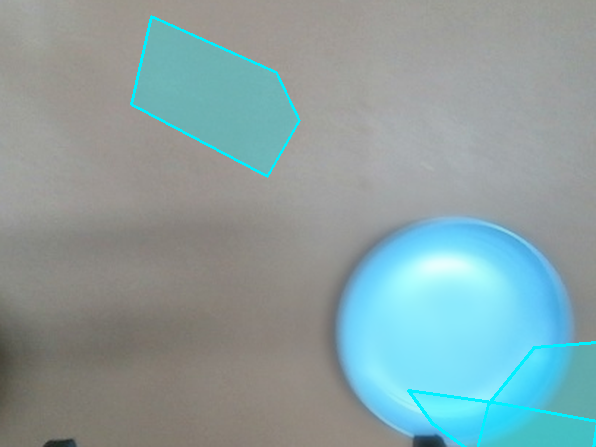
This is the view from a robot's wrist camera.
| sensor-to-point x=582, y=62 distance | 49.8 cm |
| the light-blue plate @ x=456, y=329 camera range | 50.2 cm |
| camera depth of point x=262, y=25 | 49.2 cm |
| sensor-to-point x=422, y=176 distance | 50.1 cm |
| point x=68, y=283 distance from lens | 50.2 cm |
